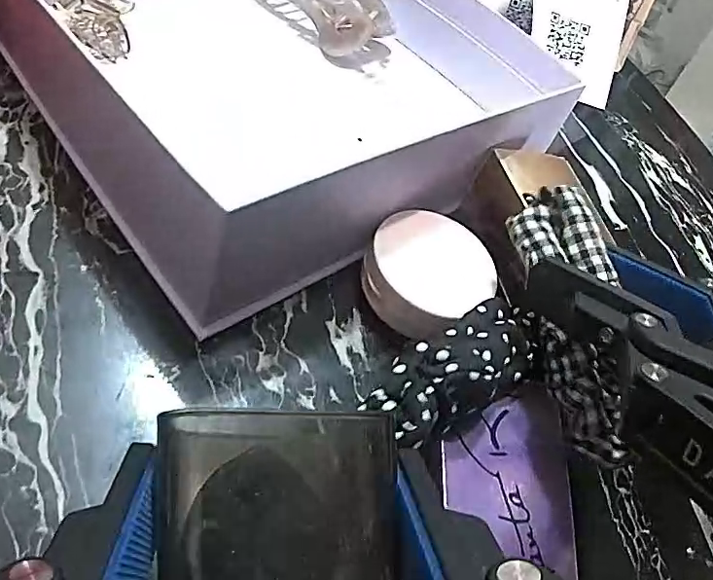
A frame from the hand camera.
range to the spot at column 663, row 229 (inches):
13.3
Euclidean distance the spot at column 433, row 69 to the open lilac box at column 299, row 231 (inches):
8.2
line length the black marble table at column 38, row 349 to the dark smoky translucent case at column 278, row 553 (inches):
4.7
measured distance the purple card at column 515, row 484 to the spot at column 671, row 524 (inches):
3.7
